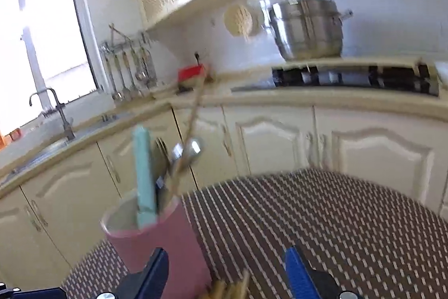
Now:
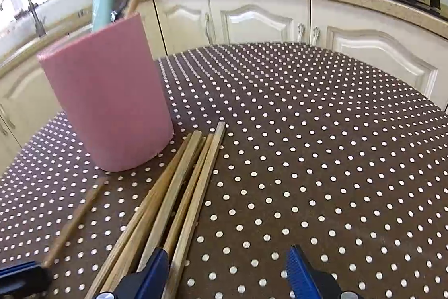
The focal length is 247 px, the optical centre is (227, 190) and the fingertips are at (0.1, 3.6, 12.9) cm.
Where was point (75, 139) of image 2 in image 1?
[121, 265]
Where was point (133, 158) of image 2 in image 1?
out of view
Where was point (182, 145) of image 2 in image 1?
[218, 292]
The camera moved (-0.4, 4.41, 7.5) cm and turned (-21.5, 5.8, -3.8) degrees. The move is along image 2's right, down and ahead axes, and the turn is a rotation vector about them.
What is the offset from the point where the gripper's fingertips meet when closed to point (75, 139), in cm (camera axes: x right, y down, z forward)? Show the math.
Match in image 1: (121, 265)
Lens distortion: too large to triangulate
Estimated depth ≈ 23.3 cm
Right of the camera ≈ -16.9 cm
Down from the camera ≈ -5.6 cm
Offset = (right, down, depth) - fingertips = (-16.9, -5.6, 23.3) - (0.1, 3.6, 12.9) = (-17.0, -9.2, 10.4) cm
Between the fingers? no
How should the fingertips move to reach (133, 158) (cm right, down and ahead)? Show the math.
Match in image 1: out of view, so can't triangulate
Estimated depth ≈ 18.4 cm
Right of the camera ≈ -7.4 cm
Down from the camera ≈ -2.5 cm
Offset = (right, down, depth) - fingertips = (-7.4, -2.5, 18.4) - (0.1, 3.6, 12.9) = (-7.5, -6.1, 5.5) cm
Between the fingers? no
